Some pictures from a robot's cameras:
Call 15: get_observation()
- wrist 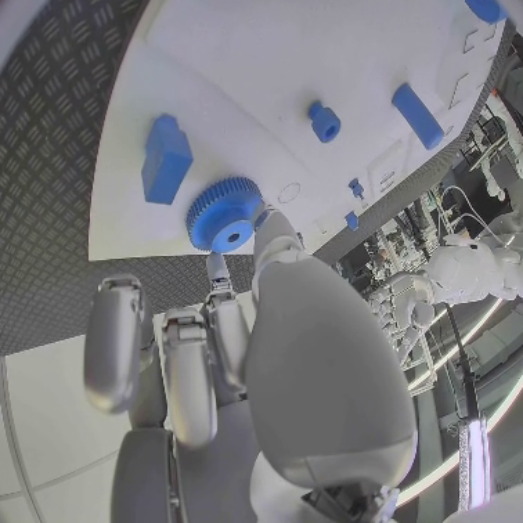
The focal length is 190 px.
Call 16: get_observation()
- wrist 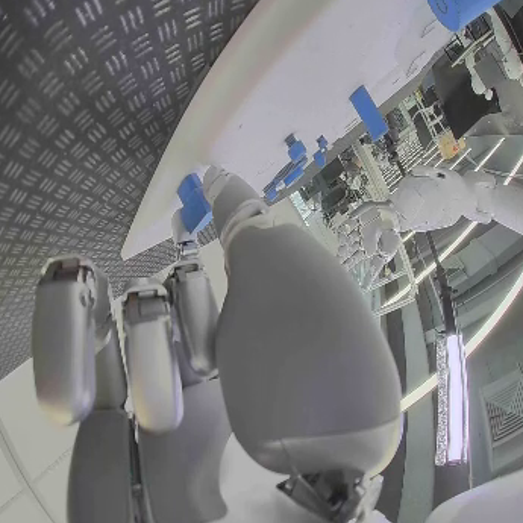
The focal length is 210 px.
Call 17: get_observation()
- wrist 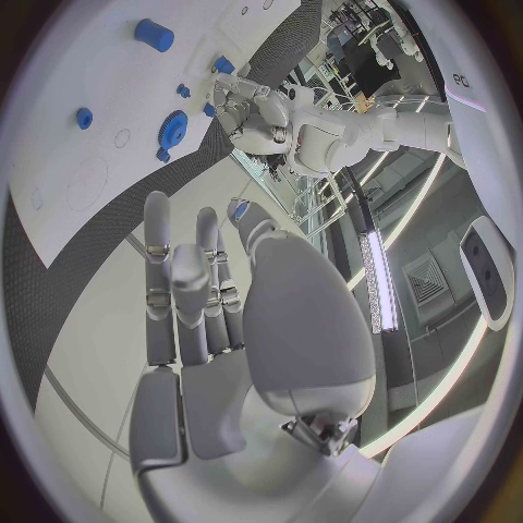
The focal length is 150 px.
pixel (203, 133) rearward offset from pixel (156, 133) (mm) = 147
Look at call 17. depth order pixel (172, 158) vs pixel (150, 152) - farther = pixel (172, 158)
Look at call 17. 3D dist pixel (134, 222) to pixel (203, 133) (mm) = 256
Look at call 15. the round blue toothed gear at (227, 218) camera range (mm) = 123
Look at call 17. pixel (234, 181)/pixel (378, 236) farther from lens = pixel (234, 181)
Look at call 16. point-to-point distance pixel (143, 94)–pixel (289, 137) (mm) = 105
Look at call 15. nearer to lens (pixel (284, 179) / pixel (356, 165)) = pixel (284, 179)
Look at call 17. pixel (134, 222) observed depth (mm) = 291
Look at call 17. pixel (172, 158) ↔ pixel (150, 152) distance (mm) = 99
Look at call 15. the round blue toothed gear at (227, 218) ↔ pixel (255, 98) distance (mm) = 62
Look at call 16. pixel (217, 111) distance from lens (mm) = 78
